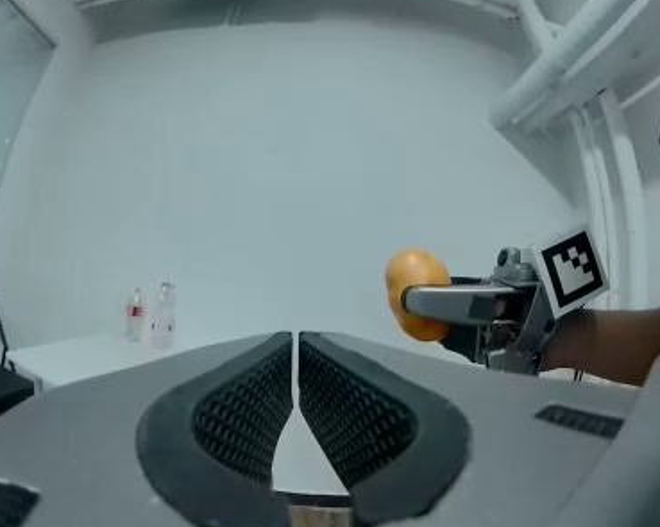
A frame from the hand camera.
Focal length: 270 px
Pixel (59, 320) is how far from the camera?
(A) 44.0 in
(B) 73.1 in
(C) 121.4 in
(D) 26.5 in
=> A
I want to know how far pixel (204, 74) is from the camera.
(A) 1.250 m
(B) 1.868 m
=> A
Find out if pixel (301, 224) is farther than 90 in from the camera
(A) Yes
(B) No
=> B
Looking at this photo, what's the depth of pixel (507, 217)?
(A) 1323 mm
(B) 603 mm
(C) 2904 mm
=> A
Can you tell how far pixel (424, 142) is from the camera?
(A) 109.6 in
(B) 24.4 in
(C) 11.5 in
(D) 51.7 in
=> D
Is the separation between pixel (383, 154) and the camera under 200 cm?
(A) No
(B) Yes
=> B
